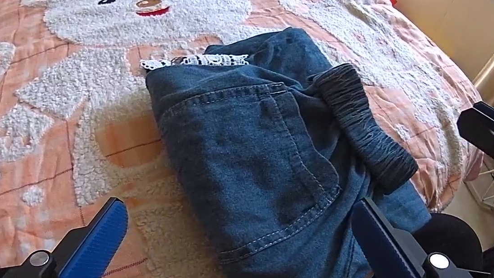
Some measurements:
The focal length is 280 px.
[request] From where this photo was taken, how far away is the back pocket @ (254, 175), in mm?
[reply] It's about 159 millimetres away.
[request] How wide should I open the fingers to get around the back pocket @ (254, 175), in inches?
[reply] Maybe 3.3 inches.
